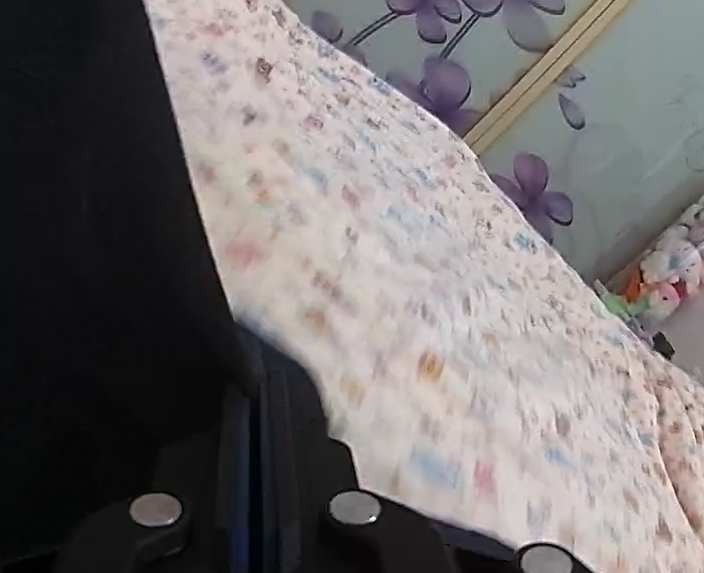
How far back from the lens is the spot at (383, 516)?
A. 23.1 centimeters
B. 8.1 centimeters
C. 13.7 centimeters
B. 8.1 centimeters
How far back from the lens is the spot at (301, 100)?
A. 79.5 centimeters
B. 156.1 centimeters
A. 79.5 centimeters
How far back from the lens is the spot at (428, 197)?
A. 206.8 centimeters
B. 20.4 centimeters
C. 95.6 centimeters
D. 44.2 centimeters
C. 95.6 centimeters
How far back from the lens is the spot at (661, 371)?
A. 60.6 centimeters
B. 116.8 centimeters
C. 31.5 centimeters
B. 116.8 centimeters
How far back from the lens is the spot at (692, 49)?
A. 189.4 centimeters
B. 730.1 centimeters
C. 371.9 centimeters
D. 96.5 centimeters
A. 189.4 centimeters
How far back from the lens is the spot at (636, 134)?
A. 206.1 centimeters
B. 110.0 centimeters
A. 206.1 centimeters
